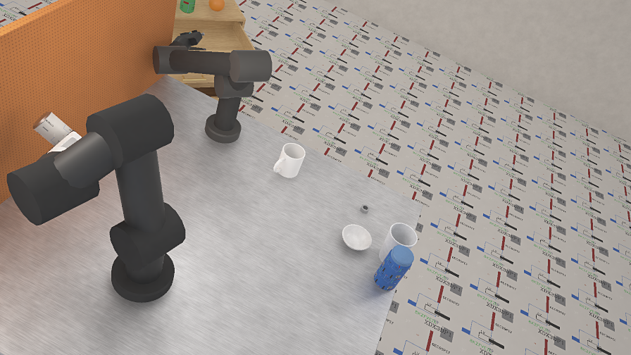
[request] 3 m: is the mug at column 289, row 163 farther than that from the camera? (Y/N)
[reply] N
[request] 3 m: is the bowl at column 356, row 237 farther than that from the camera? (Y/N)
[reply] N
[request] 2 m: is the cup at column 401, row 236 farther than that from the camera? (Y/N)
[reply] N
